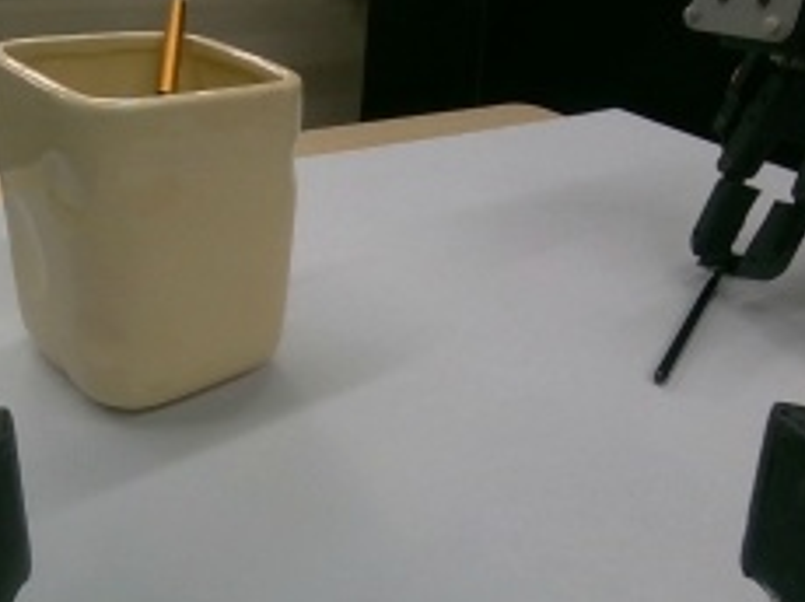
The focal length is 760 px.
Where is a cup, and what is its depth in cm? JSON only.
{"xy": [145, 176], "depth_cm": 21.8}
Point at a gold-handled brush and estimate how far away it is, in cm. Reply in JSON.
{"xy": [176, 22], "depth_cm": 27.5}
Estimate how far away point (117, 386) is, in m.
0.258
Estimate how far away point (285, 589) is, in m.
0.215
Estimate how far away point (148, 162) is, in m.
0.216
